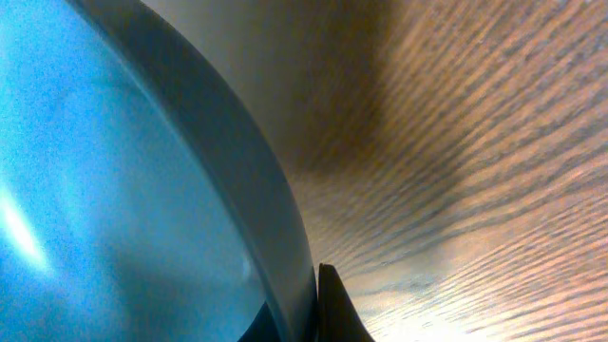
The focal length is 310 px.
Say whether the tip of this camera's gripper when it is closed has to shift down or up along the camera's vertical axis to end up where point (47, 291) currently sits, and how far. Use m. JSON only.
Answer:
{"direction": "down", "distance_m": 0.024}

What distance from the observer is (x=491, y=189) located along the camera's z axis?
0.093 m

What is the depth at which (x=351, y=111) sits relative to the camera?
11.8 cm

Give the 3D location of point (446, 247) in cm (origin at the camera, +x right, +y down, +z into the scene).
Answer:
(5.2, 2.8, 11.0)

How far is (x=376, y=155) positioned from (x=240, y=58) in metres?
0.083

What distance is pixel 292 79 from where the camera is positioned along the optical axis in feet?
0.435

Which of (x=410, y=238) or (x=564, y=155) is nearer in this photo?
(x=564, y=155)

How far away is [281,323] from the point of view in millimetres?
61

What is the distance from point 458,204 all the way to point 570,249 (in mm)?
30

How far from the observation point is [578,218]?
81 mm

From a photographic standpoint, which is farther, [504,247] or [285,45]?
[285,45]

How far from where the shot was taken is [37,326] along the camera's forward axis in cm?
15.2

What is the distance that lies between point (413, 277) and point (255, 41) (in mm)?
123

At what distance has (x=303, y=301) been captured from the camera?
0.070m

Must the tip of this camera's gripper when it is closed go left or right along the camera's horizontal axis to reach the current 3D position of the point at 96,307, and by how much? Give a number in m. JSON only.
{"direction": "left", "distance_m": 0.098}

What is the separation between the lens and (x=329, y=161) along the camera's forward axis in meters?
0.134

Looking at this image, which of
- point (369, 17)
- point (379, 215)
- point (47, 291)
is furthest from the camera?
point (47, 291)

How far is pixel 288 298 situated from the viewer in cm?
6.6

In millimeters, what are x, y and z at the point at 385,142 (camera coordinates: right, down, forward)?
(30, -10, 112)

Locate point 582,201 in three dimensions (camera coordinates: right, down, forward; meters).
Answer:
(0.073, 0.008, 0.079)

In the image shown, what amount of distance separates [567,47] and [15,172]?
0.202m

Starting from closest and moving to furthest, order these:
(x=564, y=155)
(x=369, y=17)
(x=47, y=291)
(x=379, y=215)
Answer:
(x=564, y=155) < (x=369, y=17) < (x=379, y=215) < (x=47, y=291)

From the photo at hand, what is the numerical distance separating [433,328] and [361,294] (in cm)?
3.5

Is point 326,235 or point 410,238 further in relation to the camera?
point 326,235

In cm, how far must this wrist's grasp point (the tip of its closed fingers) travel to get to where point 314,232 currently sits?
6.3

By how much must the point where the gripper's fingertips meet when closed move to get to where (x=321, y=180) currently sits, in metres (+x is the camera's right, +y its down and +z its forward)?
(0.009, -0.030, 0.046)
